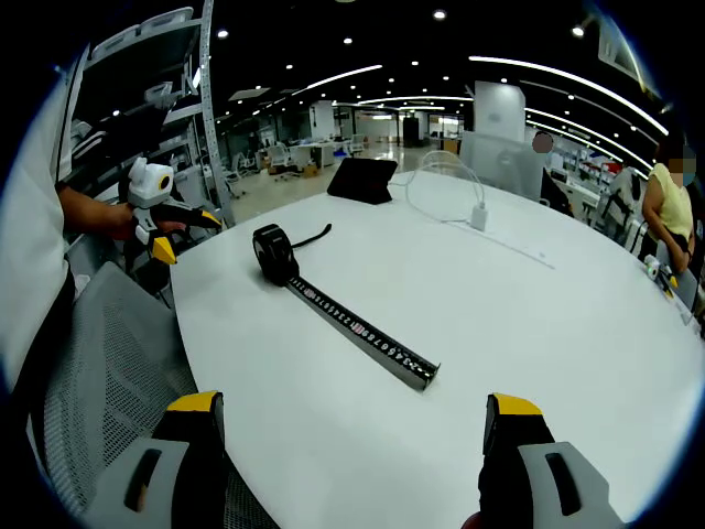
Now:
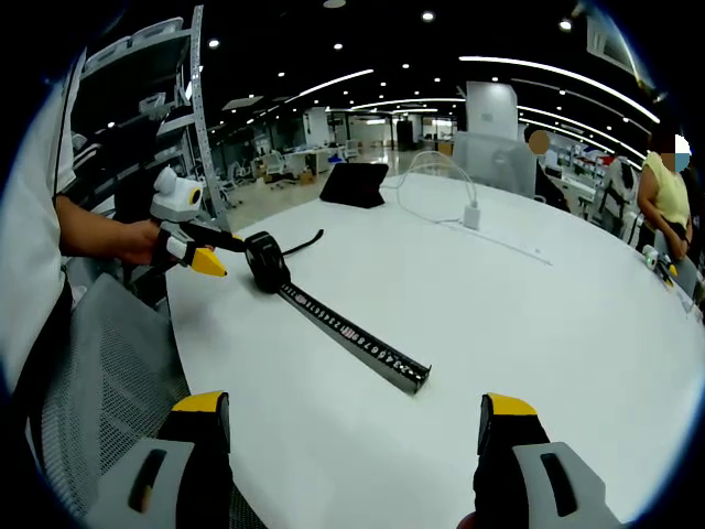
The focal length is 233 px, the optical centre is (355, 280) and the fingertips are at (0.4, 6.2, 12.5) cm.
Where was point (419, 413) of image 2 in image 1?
[425, 412]
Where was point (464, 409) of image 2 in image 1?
[470, 408]
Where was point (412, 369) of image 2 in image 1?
[421, 367]
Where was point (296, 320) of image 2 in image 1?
[305, 314]
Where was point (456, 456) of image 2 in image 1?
[461, 455]
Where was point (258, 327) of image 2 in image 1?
[265, 320]
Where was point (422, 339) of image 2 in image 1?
[430, 339]
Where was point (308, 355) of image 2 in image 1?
[314, 350]
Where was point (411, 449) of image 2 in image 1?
[418, 446]
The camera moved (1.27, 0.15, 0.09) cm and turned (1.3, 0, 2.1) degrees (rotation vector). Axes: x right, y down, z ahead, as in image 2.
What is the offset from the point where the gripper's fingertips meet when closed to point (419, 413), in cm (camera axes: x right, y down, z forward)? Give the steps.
Same point in image 1: (425, 412)
Lens distortion: too large to triangulate
Depth ≈ 18.1 cm
Right of the camera ≈ 5.8 cm
Down from the camera ≈ 12.0 cm
From the fingertips = (right, down, depth) - fingertips = (5.8, 12.0, 18.1) - (0.4, 6.2, 12.5) = (5.4, 5.8, 5.6) cm
Between the fingers? no
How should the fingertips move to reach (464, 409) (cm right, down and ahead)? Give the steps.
Same point in image 1: (470, 408)
Lens distortion: too large to triangulate
Depth ≈ 17.6 cm
Right of the camera ≈ 10.1 cm
Down from the camera ≈ 11.9 cm
From the fingertips = (right, down, depth) - fingertips = (10.1, 11.9, 17.6) - (0.4, 6.2, 12.5) = (9.7, 5.7, 5.1) cm
Between the fingers? no
